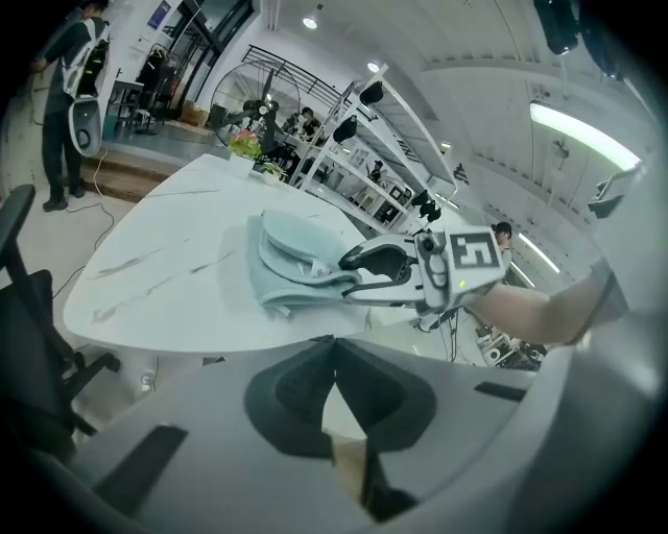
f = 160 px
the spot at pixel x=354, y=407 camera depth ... 3.0 inches.
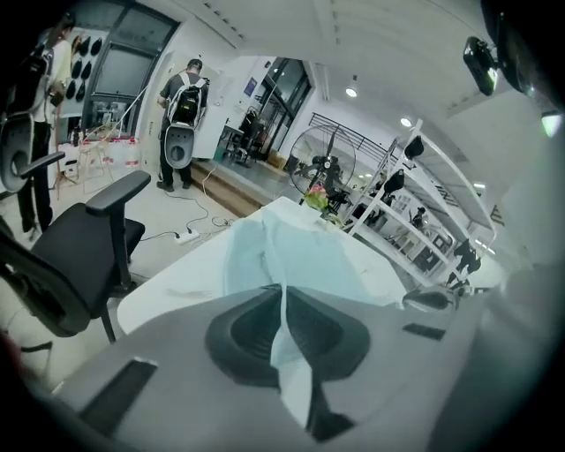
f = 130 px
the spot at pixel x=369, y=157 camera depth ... 213.3 inches.
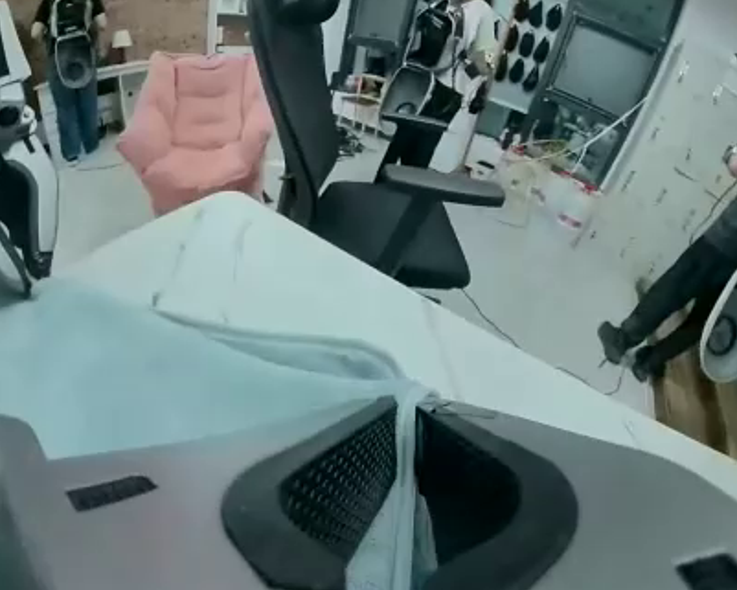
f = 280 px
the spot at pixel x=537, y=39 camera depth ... 64.9 inches.
